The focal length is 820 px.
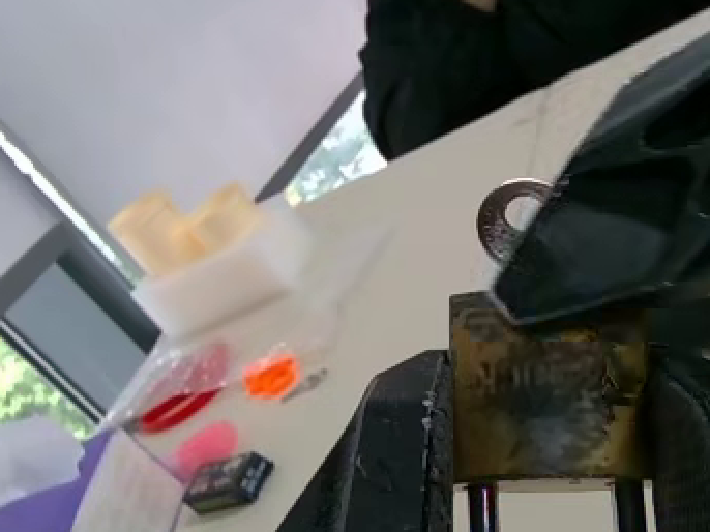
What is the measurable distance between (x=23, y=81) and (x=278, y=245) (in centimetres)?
44.4

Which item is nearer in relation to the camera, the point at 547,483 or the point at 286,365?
the point at 547,483

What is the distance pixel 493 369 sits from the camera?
0.091m

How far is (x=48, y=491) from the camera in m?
0.375

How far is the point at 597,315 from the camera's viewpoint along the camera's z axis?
88mm

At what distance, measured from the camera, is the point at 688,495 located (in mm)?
74

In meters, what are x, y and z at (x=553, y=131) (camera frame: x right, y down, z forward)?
(0.147, -0.100, 0.594)

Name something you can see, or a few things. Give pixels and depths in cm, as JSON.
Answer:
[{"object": "brass padlock", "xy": [547, 417], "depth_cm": 8.9}]

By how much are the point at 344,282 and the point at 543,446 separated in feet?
1.587

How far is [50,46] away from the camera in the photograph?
93.5cm

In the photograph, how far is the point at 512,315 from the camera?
0.089 m

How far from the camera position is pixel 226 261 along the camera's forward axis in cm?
60.2

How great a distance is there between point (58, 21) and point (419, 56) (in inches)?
15.69

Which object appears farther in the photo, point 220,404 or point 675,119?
point 220,404

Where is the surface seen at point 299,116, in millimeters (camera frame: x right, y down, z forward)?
(-75, -209, 1182)

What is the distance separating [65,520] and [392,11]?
2.279 feet

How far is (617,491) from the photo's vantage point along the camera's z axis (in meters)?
0.091

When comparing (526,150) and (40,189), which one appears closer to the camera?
(526,150)
